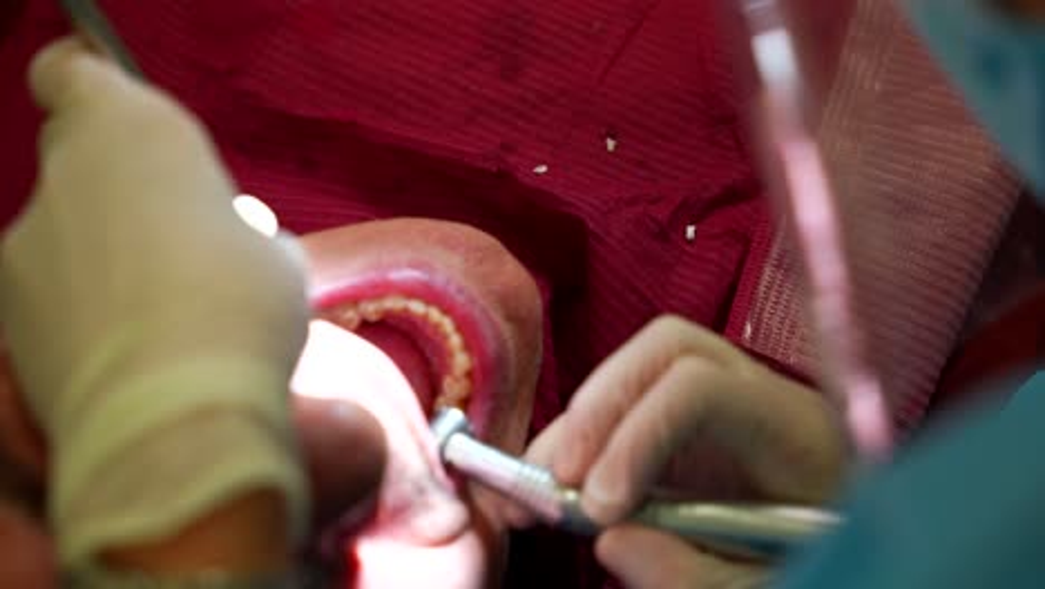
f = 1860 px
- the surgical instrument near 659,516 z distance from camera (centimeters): 58
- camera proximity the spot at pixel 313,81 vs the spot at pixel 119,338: spot at pixel 119,338
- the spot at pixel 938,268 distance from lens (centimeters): 71
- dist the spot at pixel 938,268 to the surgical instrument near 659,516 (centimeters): 19
